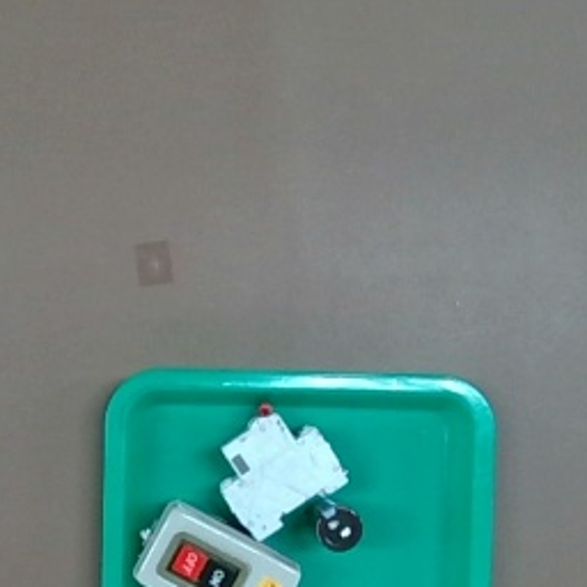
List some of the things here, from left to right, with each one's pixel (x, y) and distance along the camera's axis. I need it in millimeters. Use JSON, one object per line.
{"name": "white plastic circuit breaker", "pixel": [278, 471], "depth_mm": 589}
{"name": "black cylindrical component", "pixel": [338, 528], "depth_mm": 572}

